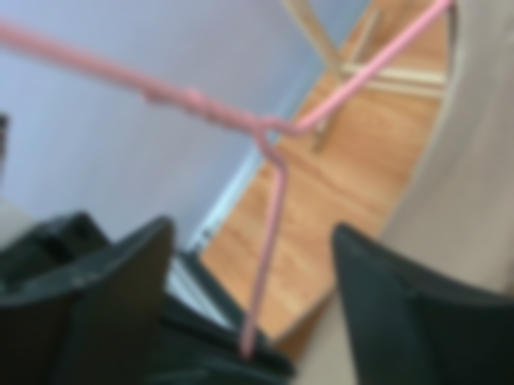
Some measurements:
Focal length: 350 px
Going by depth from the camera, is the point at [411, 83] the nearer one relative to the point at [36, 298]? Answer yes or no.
No.
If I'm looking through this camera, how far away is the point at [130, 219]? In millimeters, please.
606 mm.
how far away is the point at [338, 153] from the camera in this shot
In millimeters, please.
566 mm.
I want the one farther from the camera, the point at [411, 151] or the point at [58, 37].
The point at [411, 151].
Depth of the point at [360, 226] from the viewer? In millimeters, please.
507 mm.
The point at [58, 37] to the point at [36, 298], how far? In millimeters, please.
480 mm.
